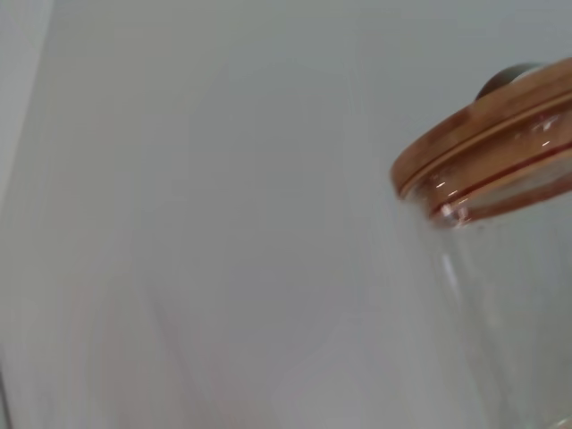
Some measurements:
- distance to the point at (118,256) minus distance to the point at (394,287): 0.58 meters
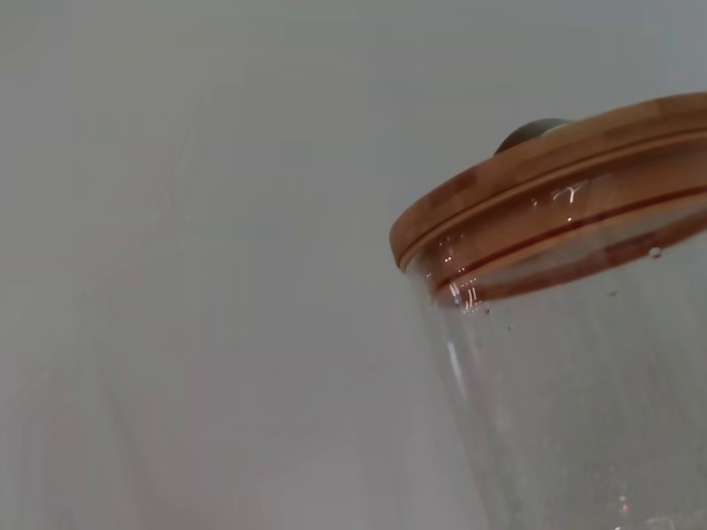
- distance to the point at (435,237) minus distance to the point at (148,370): -0.29 meters
